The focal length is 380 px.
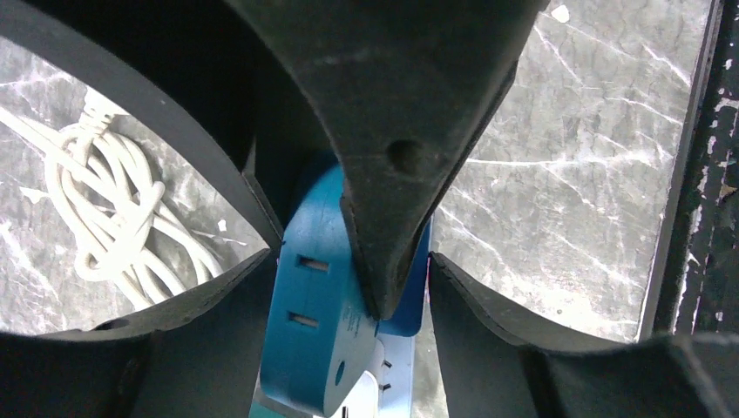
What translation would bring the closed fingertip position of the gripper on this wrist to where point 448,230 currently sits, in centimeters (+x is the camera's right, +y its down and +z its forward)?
(5.3, -0.6, 7.3)

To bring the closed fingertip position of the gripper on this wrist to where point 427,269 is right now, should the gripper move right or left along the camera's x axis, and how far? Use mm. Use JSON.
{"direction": "right", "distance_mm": 27}

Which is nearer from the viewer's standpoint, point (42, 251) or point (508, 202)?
point (508, 202)

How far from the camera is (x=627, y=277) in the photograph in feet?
0.67

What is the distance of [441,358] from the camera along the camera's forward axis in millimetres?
122

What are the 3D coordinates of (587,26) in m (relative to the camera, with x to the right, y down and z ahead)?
(0.124, -0.105, 0.211)

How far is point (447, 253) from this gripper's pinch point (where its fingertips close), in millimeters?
90

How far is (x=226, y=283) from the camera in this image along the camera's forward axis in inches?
4.04

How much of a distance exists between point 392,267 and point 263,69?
46 mm

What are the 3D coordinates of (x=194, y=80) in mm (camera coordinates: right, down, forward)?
(-24, -18, 52)

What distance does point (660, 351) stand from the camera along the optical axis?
3.6cm

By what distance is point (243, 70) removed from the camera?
2.41 inches

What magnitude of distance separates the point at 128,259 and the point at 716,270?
0.32 metres

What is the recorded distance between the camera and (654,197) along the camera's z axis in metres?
0.20

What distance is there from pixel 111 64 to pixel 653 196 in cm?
24.3

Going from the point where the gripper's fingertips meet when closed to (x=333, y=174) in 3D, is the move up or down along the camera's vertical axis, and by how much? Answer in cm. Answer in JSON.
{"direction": "up", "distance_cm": 2.5}

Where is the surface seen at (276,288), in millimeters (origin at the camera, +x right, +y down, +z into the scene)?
(-20, 17, 83)

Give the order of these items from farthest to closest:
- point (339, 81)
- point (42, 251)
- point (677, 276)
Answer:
point (42, 251) → point (677, 276) → point (339, 81)

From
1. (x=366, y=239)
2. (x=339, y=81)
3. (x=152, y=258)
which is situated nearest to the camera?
(x=339, y=81)

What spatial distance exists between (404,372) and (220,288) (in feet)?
0.43

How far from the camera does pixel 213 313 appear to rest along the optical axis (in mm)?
86

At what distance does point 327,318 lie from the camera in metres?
0.08

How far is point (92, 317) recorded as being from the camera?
27.1cm

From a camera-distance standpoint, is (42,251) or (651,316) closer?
(651,316)

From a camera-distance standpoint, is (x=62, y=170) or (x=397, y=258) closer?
(x=397, y=258)

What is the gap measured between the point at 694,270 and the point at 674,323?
0.03m

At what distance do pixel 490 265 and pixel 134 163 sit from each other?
239 mm
